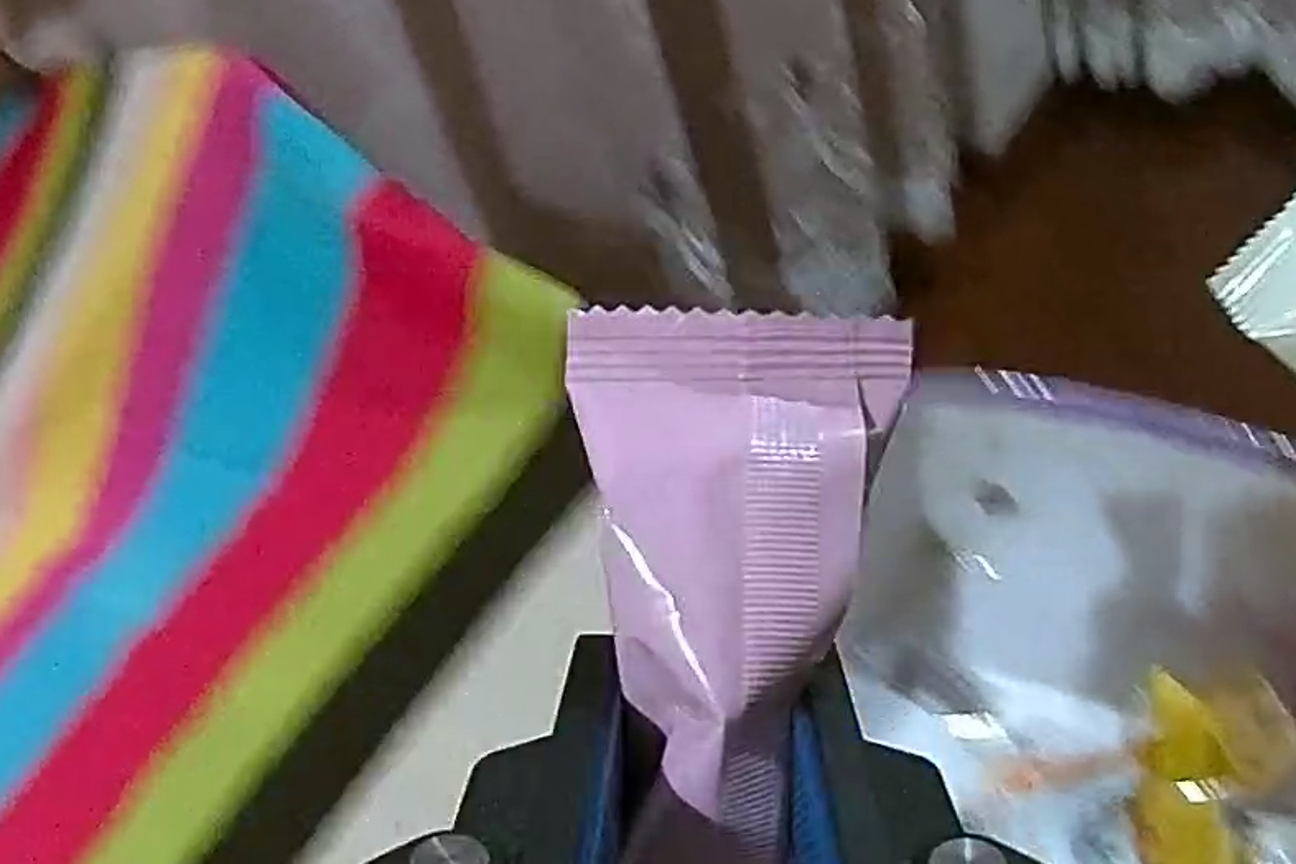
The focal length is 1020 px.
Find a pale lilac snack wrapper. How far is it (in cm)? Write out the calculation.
Pixel: (725, 430)
Opposite edges: (717, 825), (741, 313)
Size in pixels = √((741 - 717)² + (825 - 313)²) = 513 px
Real size ≈ 5.5 cm
Distance = focal length × real size / size in pixels = 1020 × 5.5 / 513 = 10.9 cm
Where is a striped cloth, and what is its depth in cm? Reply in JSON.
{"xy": [84, 466], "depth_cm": 44.0}
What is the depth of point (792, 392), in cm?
10.6
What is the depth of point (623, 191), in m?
0.861
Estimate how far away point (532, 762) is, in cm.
9.4
